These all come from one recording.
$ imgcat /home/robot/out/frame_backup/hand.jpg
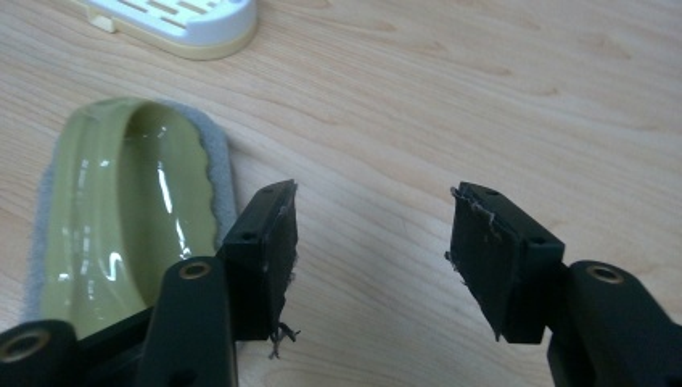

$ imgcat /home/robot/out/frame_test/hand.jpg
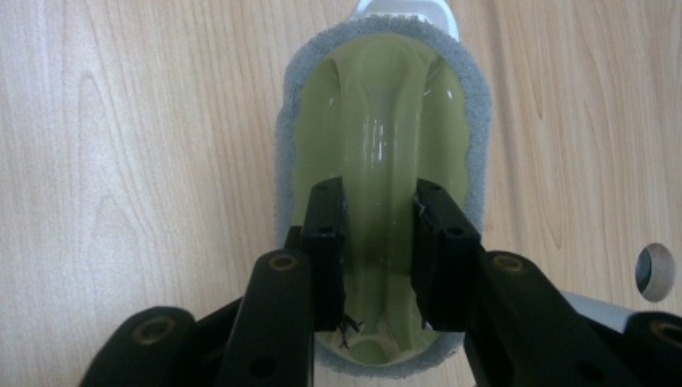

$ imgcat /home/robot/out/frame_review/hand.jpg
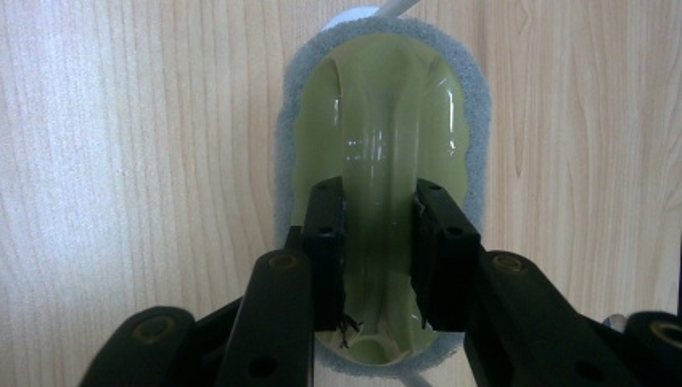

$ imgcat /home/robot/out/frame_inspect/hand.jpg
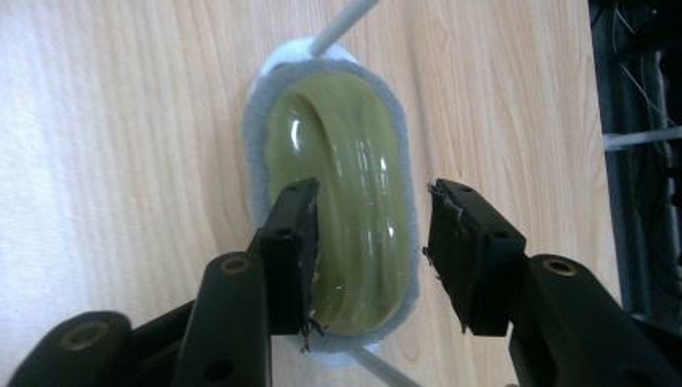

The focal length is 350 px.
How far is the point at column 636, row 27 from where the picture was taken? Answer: It's roughly 163 cm from the lens.
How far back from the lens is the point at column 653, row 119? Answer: I'd say 172 cm.
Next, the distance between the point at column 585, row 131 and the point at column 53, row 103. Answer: Straight line: 39 cm.
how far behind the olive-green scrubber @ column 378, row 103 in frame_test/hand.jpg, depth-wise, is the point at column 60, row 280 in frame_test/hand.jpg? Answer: by 7 cm
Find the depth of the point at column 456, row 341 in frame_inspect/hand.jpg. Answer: Looks like 25 cm.
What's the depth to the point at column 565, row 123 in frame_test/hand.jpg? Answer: Estimated at 26 cm.
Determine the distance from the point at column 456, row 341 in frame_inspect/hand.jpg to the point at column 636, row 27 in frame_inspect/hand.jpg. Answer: The distance is about 210 cm.
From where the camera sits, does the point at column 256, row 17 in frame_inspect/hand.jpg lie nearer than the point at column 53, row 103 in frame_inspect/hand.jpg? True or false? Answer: False
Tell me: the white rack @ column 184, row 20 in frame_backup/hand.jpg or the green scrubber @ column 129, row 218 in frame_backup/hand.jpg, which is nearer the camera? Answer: Pretty sure it's the green scrubber.
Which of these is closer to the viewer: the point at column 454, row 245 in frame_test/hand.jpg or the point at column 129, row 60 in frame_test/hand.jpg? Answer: Pretty sure it's the point at column 454, row 245 in frame_test/hand.jpg.
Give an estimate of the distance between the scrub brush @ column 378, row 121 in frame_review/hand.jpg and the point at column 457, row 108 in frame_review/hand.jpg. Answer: I get 3 cm.
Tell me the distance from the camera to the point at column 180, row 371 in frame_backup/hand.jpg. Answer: Approximately 5 cm.
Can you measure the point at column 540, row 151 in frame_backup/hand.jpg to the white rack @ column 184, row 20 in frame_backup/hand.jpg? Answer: The distance is about 23 cm.
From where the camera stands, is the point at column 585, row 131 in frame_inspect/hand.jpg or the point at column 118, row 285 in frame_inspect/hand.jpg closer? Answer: The point at column 118, row 285 in frame_inspect/hand.jpg, it seems.
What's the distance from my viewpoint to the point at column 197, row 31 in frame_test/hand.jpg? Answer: 18 cm, roughly.
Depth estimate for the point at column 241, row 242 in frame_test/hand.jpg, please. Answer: Close to 19 cm.
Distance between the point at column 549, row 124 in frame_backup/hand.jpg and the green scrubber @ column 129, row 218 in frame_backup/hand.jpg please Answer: Roughly 24 cm.
